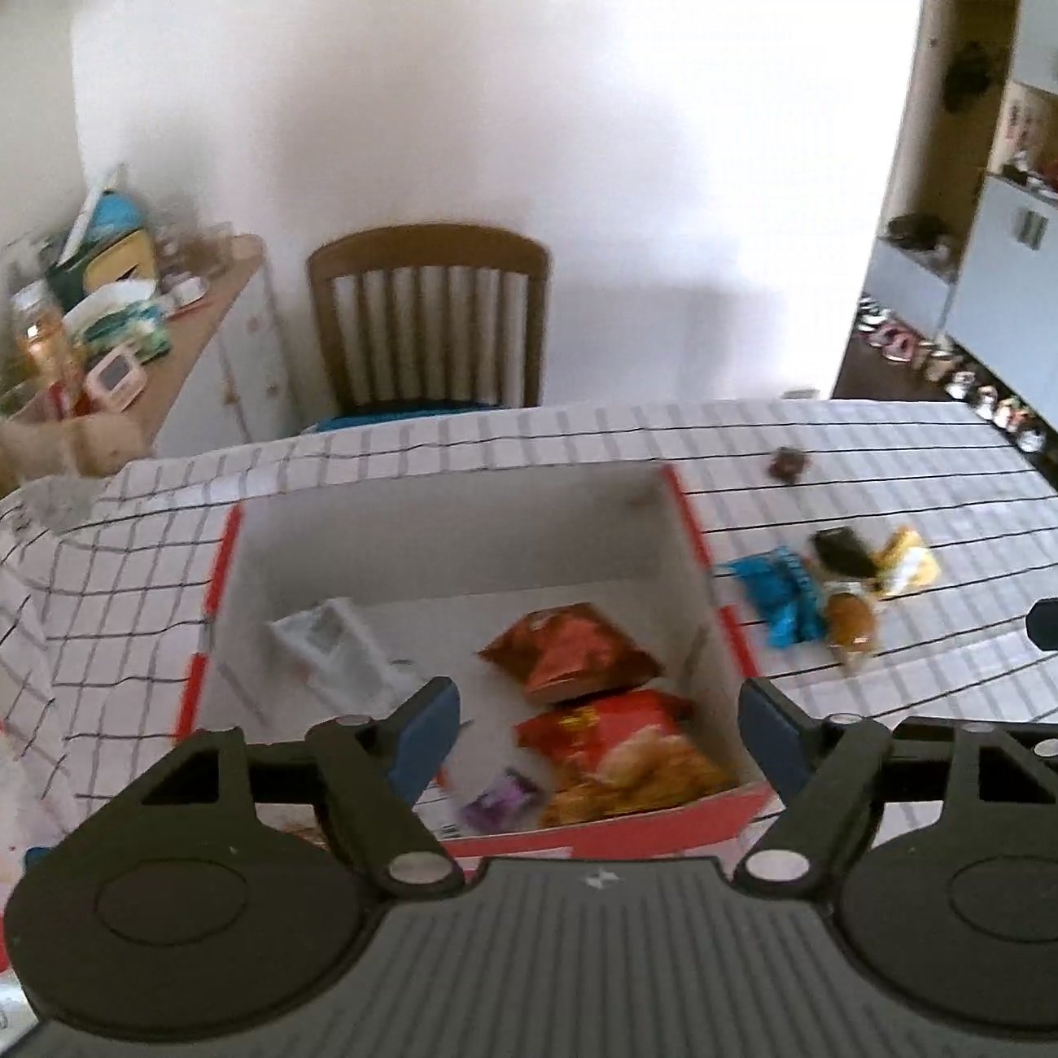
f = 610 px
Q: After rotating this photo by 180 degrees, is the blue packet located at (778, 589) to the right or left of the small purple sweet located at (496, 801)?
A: left
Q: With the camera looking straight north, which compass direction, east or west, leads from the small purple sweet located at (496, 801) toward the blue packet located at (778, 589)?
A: east
